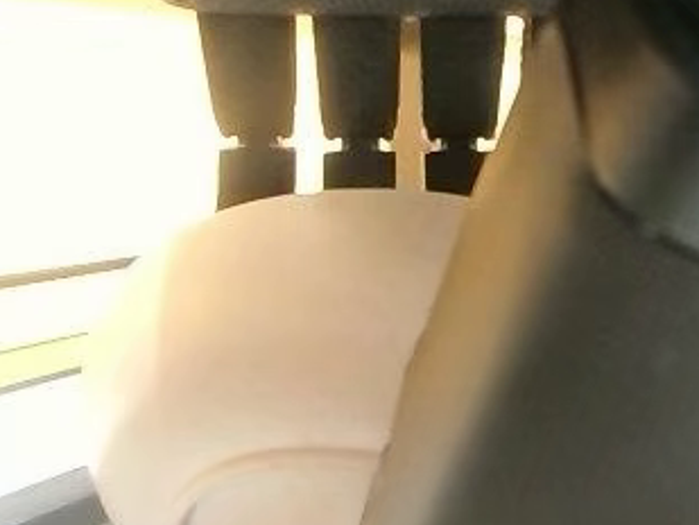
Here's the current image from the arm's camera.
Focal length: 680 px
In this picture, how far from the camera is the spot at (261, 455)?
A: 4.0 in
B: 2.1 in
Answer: A
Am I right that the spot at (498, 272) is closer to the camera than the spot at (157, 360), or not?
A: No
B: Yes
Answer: B
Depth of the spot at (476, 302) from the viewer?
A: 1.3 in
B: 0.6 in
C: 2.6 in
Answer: C
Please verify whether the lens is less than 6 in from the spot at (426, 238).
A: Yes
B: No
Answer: A
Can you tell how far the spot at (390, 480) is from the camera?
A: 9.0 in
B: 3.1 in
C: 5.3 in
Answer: B
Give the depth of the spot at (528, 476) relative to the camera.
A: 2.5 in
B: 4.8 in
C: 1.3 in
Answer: A
